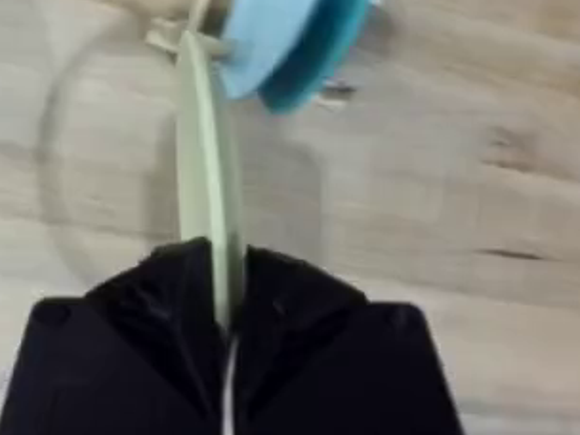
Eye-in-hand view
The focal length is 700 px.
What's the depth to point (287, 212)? 45.7 centimeters
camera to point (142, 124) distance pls 42.2 centimeters
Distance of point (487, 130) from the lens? 48.1 centimeters
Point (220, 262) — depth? 17.1 centimeters
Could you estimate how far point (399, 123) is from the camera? 46.5 centimeters
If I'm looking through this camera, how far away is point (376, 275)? 48.1 centimeters
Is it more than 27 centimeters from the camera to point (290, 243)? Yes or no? yes
